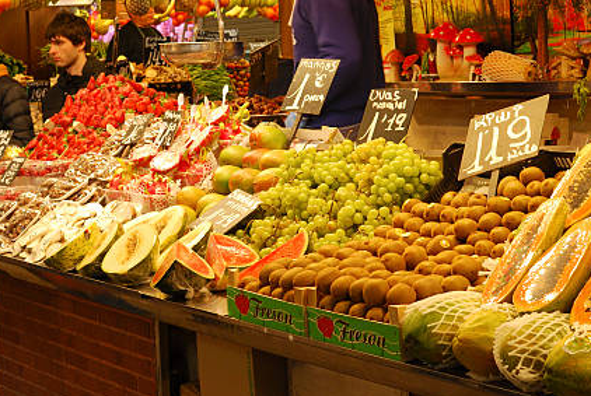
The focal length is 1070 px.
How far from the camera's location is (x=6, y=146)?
5674mm

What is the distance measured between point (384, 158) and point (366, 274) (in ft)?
2.90

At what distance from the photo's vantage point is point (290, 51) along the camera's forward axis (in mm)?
8323

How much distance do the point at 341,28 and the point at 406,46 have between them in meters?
2.34

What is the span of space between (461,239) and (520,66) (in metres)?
3.28

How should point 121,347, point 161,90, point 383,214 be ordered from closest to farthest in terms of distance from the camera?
point 383,214 < point 121,347 < point 161,90

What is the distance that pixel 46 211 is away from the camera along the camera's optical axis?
4.25 meters

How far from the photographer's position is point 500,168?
2974 millimetres

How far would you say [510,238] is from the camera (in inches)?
102

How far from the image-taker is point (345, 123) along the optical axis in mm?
4419

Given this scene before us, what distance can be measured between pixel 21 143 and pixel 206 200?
2854mm

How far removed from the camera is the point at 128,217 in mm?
3924

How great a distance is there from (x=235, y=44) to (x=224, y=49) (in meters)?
0.07

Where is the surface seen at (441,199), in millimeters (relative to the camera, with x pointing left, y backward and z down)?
(-414, -3011, 4)

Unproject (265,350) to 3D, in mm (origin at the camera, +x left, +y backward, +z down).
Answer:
(77, -2767, 393)

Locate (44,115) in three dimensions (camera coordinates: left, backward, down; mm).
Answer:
(1618, -6960, -533)

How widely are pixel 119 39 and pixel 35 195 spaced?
4.82 m

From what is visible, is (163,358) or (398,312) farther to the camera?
(163,358)

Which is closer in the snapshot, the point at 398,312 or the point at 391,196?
the point at 398,312

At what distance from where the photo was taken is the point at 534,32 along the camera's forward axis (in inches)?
229

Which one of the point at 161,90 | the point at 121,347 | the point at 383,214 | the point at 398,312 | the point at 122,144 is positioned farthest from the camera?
the point at 161,90

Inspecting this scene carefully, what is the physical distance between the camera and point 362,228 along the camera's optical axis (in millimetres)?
3163

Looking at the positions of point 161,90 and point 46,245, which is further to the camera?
point 161,90
